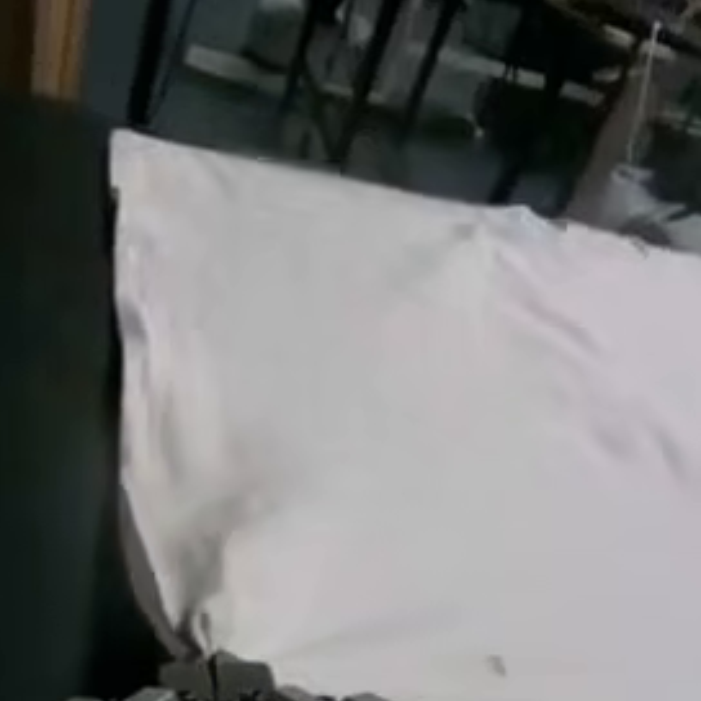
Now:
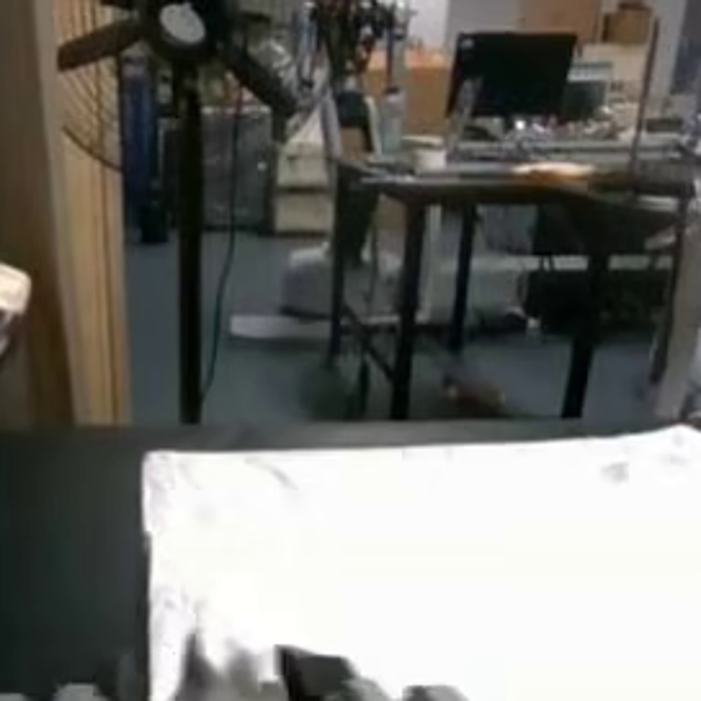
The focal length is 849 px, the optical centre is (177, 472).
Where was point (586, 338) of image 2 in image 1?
[519, 162]
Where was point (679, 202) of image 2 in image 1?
[634, 40]
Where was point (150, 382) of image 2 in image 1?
[91, 93]
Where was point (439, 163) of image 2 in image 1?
out of view
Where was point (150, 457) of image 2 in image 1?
[116, 134]
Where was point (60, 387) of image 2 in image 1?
[18, 66]
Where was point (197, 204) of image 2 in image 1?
out of view
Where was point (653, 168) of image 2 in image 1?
out of view
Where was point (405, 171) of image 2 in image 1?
out of view
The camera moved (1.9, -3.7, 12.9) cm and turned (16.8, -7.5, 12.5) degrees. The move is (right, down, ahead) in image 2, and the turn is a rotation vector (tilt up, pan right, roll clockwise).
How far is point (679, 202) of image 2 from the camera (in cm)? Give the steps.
In image 1: (634, 40)
Lens distortion: small
Without the rotation = (634, 40) rotated by (-16.8, 7.5, -12.5) degrees = (647, 207)
Shift in x = 647 - 679 = -32 px
Pixels from centre = 647 - 177 = 470 px
Depth = (focal length · move right - pixels from centre · move ahead) / shift = (849 · 1.9 - 470 · 12.9) / (-32) = (1613.1 - 6063) / (-32) = -4449.9 / (-32) = 139.1 cm
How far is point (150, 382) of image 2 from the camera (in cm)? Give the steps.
In image 1: (91, 93)
Lens distortion: small
Without the rotation = (91, 93) rotated by (-16.8, 7.5, -12.5) degrees = (157, 377)
Shift in x = 157 - 150 = 7 px, too small to triangulate
Depth by eye ≈ 305.1 cm
